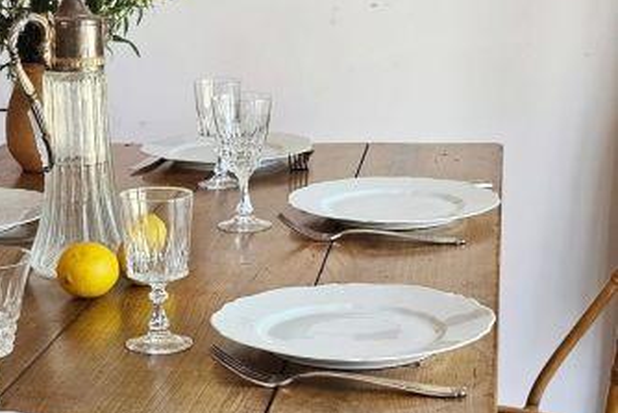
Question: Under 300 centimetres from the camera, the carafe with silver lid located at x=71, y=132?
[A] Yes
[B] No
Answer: A

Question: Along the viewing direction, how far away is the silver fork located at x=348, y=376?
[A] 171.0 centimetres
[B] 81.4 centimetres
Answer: A

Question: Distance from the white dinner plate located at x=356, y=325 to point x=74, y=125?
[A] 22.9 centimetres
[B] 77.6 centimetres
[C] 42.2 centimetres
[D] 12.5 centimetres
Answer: C

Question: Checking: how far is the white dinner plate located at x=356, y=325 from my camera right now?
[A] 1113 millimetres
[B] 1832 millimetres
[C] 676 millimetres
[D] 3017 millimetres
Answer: B

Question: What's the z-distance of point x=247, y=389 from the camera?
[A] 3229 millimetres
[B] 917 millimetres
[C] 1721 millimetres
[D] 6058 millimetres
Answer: C

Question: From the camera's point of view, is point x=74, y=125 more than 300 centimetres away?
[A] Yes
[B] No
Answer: B

